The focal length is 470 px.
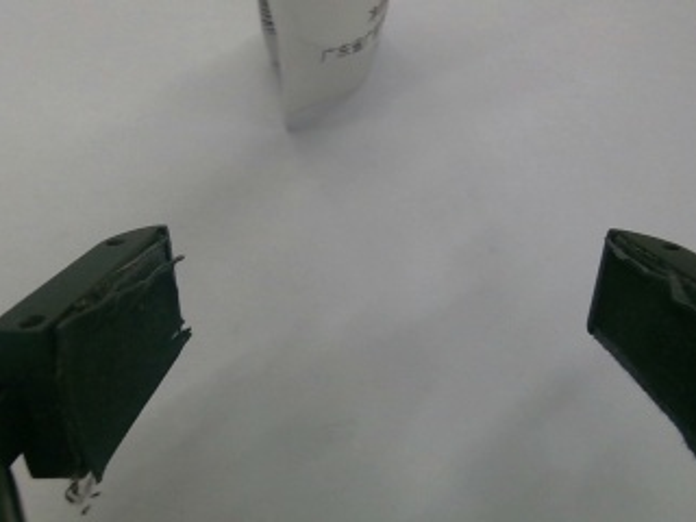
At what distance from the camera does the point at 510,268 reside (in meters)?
0.15

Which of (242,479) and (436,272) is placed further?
(436,272)

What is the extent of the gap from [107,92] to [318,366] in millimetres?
134

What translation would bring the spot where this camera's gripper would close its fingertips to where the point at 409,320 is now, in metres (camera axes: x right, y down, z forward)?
(0.007, 0.015, 0.026)

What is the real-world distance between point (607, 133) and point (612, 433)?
11.4cm

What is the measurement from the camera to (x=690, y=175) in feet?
0.56

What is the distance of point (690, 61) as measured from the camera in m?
0.20

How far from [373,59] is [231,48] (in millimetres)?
59

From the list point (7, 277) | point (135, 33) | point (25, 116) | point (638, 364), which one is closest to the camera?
point (638, 364)

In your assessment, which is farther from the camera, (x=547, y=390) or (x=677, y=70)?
(x=677, y=70)

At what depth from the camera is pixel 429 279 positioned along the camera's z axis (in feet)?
0.47

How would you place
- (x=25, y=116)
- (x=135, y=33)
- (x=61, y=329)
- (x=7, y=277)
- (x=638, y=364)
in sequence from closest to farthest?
(x=61, y=329) < (x=638, y=364) < (x=7, y=277) < (x=25, y=116) < (x=135, y=33)

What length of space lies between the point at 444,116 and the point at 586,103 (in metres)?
0.06

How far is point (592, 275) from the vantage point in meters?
0.15

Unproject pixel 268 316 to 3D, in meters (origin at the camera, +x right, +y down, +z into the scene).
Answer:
(-0.023, 0.016, 0.136)

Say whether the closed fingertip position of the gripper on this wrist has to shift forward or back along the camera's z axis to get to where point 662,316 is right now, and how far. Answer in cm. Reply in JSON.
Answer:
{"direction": "back", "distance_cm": 3.4}

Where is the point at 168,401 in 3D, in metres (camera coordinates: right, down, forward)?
(-0.047, 0.037, 0.124)

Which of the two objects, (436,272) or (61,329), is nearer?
(61,329)

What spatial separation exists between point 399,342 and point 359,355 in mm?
12

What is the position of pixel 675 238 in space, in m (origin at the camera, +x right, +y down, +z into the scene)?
(0.111, -0.008, 0.157)

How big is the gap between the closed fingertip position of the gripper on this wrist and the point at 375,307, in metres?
0.03

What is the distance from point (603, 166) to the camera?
0.562 feet

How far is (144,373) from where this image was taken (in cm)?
8.3

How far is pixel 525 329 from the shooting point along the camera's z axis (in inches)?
5.43

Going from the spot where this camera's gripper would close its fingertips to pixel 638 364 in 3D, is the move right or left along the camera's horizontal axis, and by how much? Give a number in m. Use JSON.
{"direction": "right", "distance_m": 0.041}

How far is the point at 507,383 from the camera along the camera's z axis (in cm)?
12.9

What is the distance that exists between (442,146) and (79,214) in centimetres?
12.5
